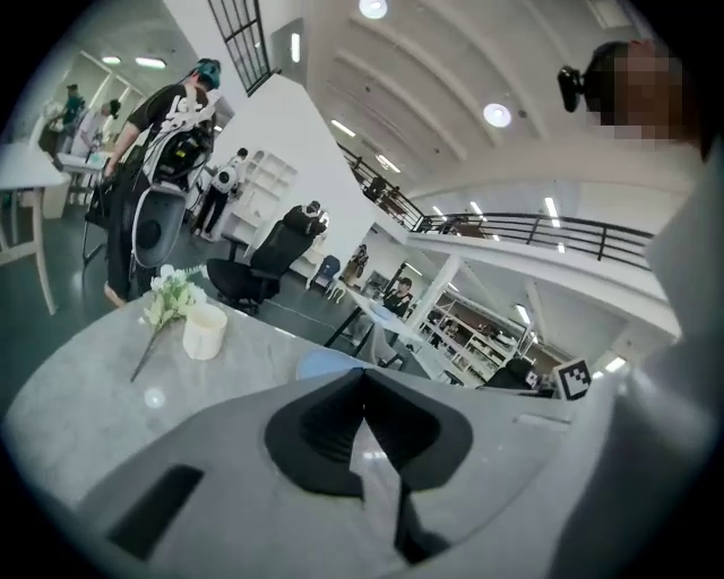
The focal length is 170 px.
Of the pair point (x=313, y=345) and point (x=380, y=187), the one farther out is point (x=380, y=187).
Of point (x=226, y=360) and point (x=348, y=273), the one with the larger depth is point (x=348, y=273).
The distance from the camera to point (x=447, y=152) comes out to 4.94 m.
Measured from the camera, point (x=427, y=154) is 5.56 m away.
